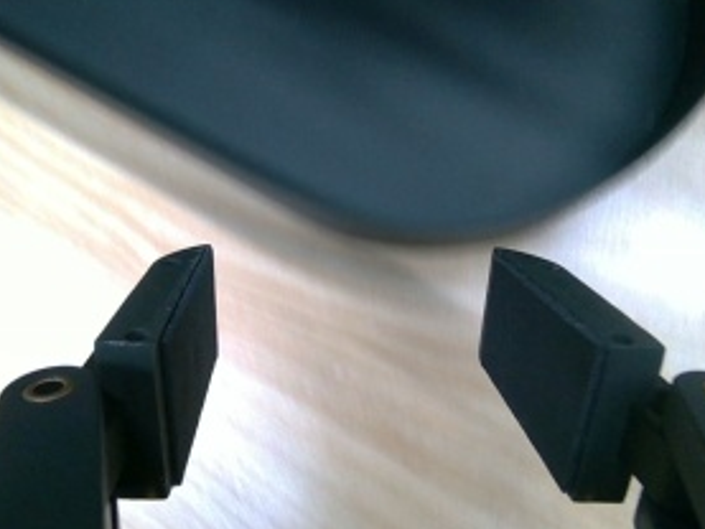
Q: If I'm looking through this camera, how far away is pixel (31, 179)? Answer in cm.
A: I'd say 17.5 centimetres.
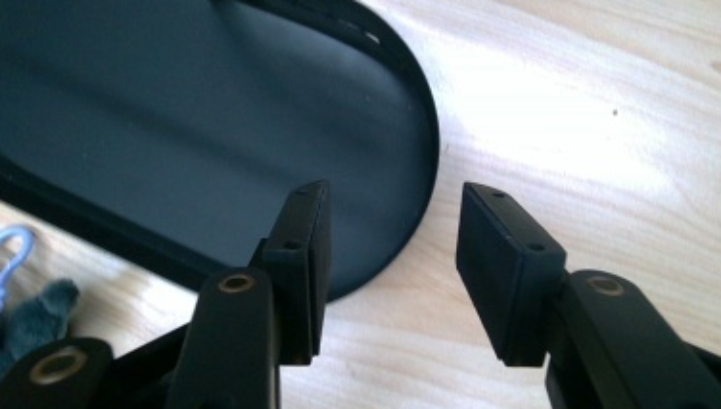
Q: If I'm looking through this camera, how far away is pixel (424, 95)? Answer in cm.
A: I'd say 20.7 centimetres.
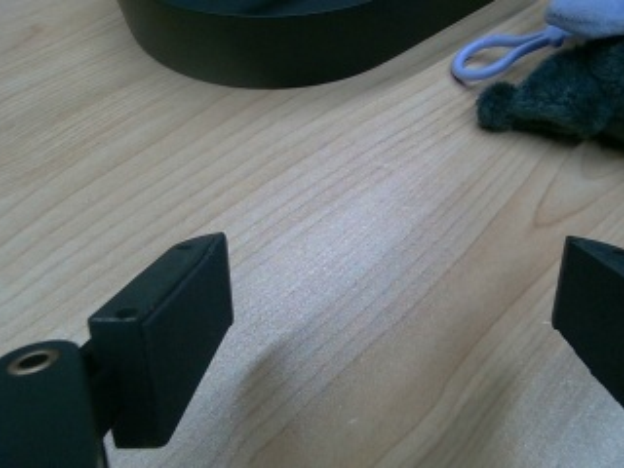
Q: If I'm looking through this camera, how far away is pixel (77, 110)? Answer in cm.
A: I'd say 17.5 centimetres.
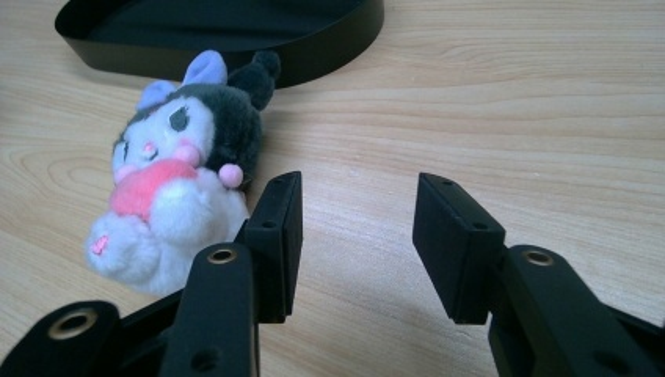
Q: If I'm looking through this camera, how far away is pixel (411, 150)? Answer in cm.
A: I'd say 17.3 centimetres.
